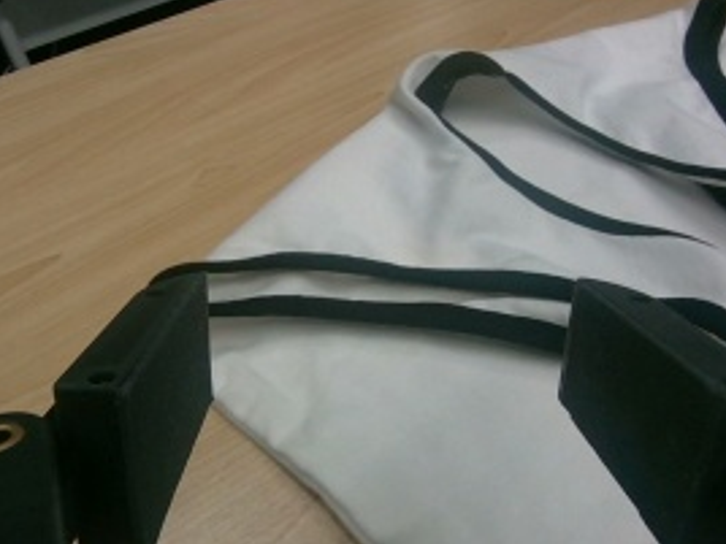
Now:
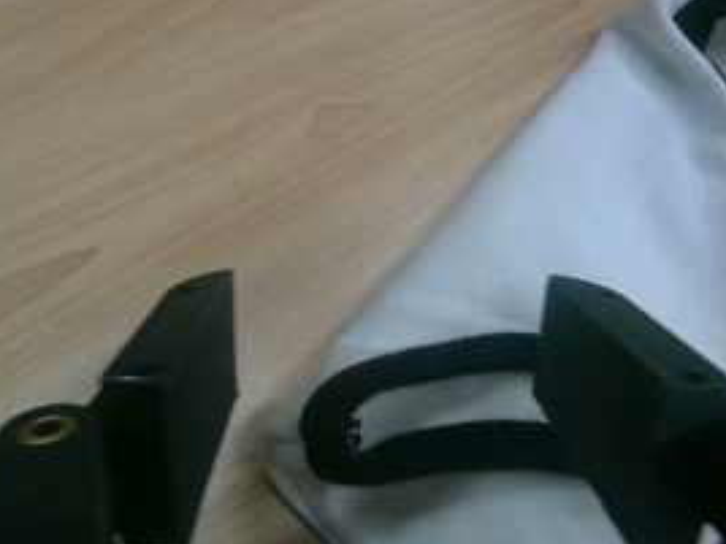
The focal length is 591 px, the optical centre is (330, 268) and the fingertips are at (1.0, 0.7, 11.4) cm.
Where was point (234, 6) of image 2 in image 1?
[158, 124]
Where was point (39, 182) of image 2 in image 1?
[29, 227]
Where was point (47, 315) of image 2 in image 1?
[27, 290]
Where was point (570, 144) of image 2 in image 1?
[346, 165]
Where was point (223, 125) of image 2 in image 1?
[143, 186]
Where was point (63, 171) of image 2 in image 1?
[44, 220]
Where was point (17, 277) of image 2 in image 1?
[11, 274]
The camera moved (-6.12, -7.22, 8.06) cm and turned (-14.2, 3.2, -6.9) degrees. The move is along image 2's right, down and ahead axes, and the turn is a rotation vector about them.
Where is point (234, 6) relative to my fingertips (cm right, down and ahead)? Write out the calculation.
Match in image 1: (158, 124)
Lens distortion: small
With the camera's turn undone = (158, 124) rotated by (14.2, -3.2, 6.9) degrees = (132, -74)
Shift in x = 132 - 234 = -102 px
Pixels from centre = 132 - 330 = -198 px
Depth = (focal length * move right - pixels from centre * move ahead) / shift = (591 * (-6.12) - (-198) * 8.06) / (-102) = (-3616.92 - (-1595.88)) / (-102) = -2021.04 / (-102) = 19.8 cm
Right of the camera = (x - centre x) * depth / focal length = (234 - 330) * 19.8 / 591 = -3.2 cm
Down from the camera = (y - centre y) * depth / focal length = (6 - 268) * 19.8 / 591 = -8.8 cm
From the fingertips = (right, down, depth) - fingertips = (-3.2, -8.8, 19.8) - (1.0, 0.7, 11.4) = (-4.2, -9.5, 8.4) cm
Between the fingers? no
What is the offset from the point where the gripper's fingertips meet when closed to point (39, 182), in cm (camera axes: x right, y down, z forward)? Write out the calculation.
Match in image 1: (29, 227)
Lens distortion: small
With the camera's turn undone = (29, 227) rotated by (14.2, -3.2, 6.9) degrees = (-16, 28)
Shift in y = 28 - 182 = -154 px
Pixels from centre = 28 - 268 = -240 px
Depth = (focal length * move down - pixels from centre * move ahead) / shift = (591 * (-7.22) - (-240) * 8.06) / (-154) = (-4267.02 - (-1934.4)) / (-154) = -2332.62 / (-154) = 15.1 cm
Right of the camera = (x - centre x) * depth / focal length = (39 - 330) * 15.1 / 591 = -7.4 cm
Down from the camera = (y - centre y) * depth / focal length = (182 - 268) * 15.1 / 591 = -2.2 cm
From the fingertips = (right, down, depth) - fingertips = (-7.4, -2.2, 15.1) - (1.0, 0.7, 11.4) = (-8.4, -2.9, 3.7) cm
Between the fingers? no
